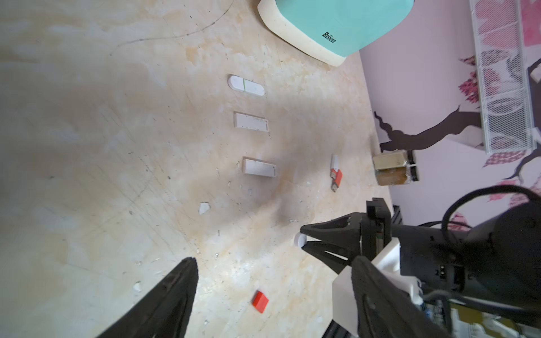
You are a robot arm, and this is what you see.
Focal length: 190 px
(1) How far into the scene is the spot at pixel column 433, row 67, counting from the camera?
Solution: 58.3 cm
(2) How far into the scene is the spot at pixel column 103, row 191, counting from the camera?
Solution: 15.0 cm
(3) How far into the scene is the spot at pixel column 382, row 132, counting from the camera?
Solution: 71.5 cm
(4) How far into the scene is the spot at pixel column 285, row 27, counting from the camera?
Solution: 30.9 cm
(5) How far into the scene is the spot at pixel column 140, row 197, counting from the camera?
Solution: 16.7 cm
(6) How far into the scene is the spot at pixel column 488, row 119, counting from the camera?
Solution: 52.3 cm
